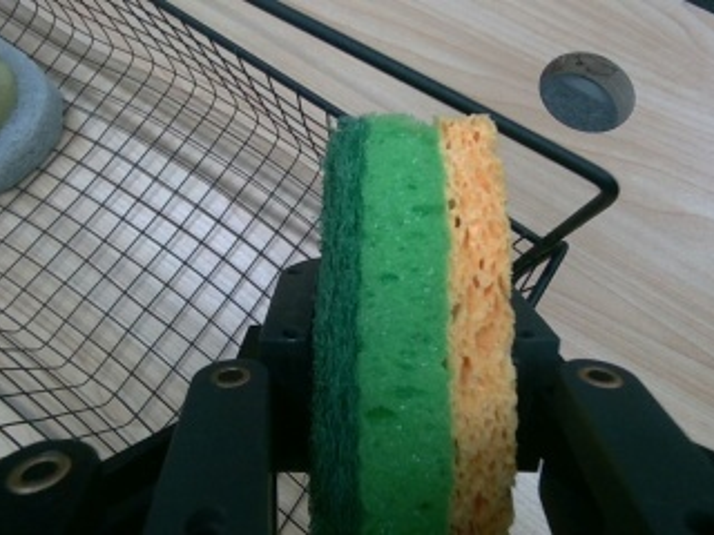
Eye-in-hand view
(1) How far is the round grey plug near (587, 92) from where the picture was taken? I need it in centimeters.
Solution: Roughly 25.8 cm
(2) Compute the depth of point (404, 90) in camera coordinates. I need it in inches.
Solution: Roughly 10.0 in
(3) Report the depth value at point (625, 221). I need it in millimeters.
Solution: Roughly 234 mm
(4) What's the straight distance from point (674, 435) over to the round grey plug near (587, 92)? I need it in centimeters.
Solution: Roughly 24.3 cm
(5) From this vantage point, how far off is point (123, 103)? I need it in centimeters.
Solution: Roughly 24.6 cm
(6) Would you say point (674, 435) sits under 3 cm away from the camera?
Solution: No
